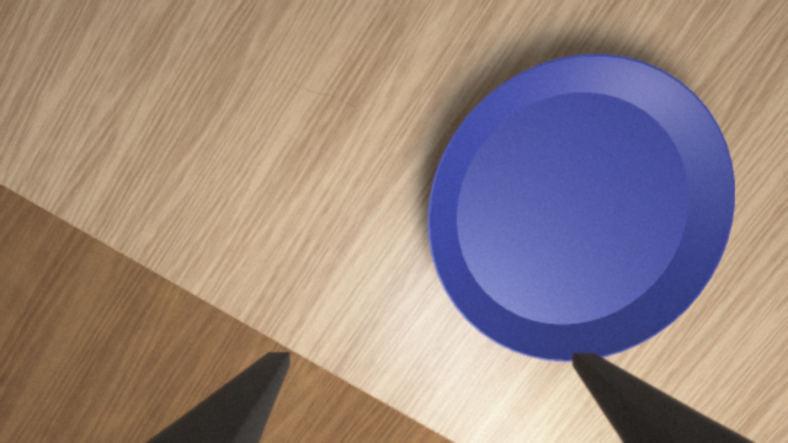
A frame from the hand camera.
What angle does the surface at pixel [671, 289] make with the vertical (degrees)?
55 degrees
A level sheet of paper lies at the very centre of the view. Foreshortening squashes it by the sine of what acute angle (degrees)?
78 degrees
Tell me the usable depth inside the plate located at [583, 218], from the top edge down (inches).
0.5 inches
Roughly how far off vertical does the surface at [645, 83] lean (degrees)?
54 degrees
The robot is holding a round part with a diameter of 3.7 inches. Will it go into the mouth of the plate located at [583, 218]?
yep
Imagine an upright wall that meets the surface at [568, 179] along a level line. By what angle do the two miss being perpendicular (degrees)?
0 degrees
